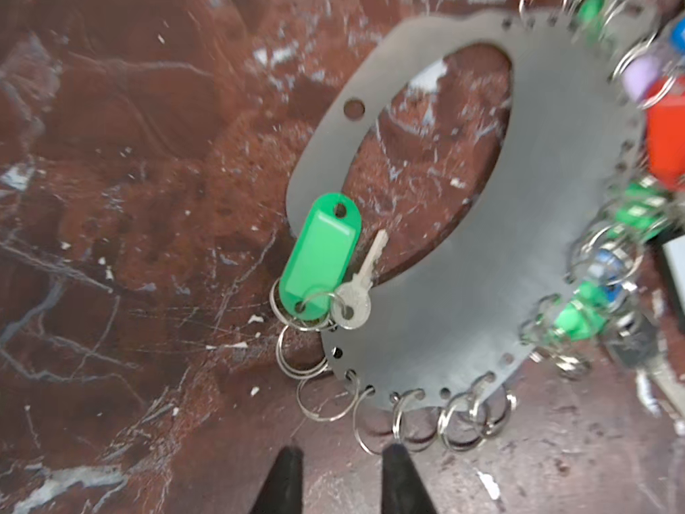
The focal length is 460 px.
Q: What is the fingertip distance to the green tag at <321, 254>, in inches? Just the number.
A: 3.5
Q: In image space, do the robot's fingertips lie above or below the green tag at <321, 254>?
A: below
